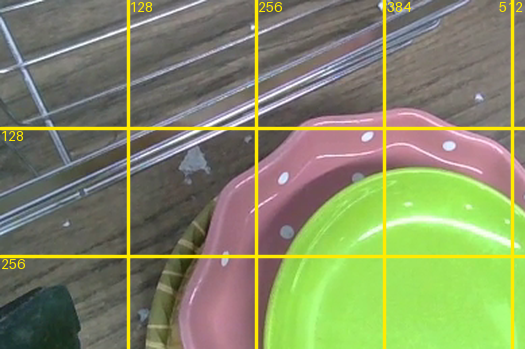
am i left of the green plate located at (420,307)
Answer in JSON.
{"result": true}

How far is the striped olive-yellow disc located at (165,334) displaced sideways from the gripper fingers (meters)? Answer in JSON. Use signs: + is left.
{"left_m": 0.066}

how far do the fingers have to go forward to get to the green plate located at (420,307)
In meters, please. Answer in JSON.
{"result_m": 0.103}

